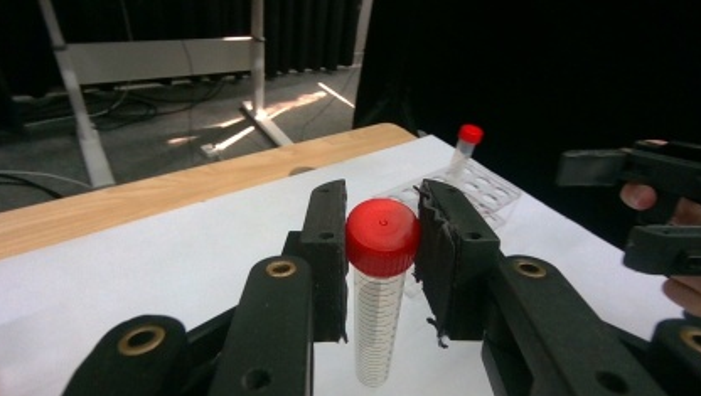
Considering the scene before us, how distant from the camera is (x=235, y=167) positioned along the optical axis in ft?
1.674

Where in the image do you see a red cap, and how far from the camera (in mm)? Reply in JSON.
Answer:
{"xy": [383, 243], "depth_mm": 90}

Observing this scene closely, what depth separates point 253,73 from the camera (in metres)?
1.740

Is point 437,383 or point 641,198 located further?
point 437,383

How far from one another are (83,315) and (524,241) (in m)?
0.454

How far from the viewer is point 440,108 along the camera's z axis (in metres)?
1.374

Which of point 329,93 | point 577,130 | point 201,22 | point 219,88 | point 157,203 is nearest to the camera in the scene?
point 157,203

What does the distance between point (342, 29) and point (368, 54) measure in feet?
3.687

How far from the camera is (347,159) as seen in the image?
1.886ft

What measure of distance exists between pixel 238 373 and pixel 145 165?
63.63 inches

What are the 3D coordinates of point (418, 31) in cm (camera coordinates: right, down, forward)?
(25.4, -62.1, 136.1)

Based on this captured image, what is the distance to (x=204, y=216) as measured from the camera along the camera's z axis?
1.299 ft

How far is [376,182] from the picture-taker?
0.498 meters

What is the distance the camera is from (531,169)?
1.056 metres

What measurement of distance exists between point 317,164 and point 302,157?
0.089ft

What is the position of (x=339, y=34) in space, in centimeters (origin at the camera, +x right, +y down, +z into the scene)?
(-7.3, -109.4, 244.7)

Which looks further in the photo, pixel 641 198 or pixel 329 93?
pixel 329 93

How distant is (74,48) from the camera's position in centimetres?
131.6
